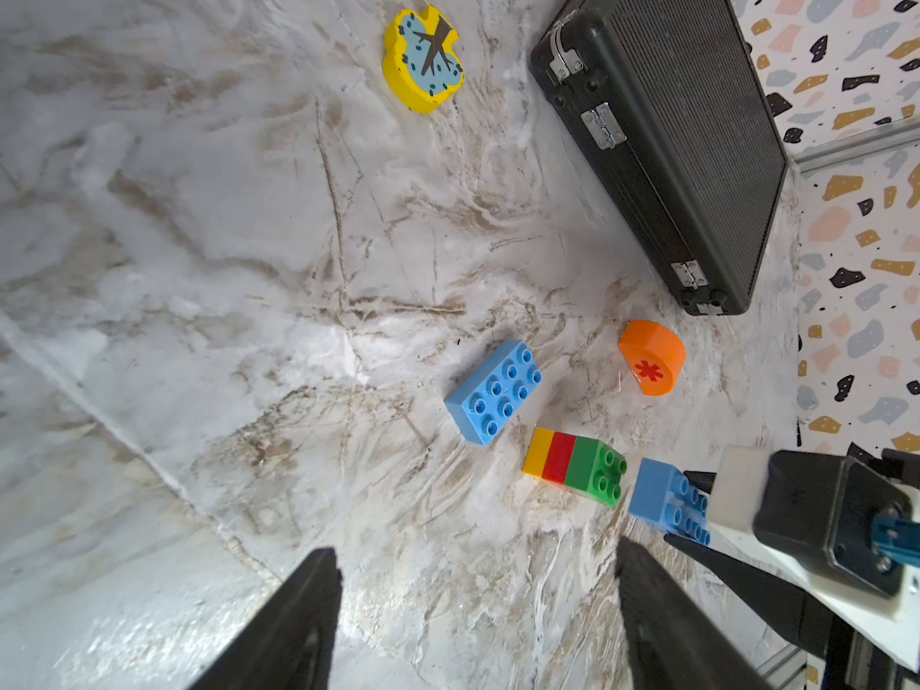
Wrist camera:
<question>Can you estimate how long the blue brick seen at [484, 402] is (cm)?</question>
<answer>6.5cm</answer>
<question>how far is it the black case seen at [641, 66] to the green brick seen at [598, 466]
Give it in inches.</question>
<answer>10.3in</answer>
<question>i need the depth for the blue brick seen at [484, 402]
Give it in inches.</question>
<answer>10.2in</answer>
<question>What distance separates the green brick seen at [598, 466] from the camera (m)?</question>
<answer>0.269m</answer>
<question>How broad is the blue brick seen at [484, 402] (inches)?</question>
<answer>1.4in</answer>
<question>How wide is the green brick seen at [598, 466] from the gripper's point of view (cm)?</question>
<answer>3.5cm</answer>
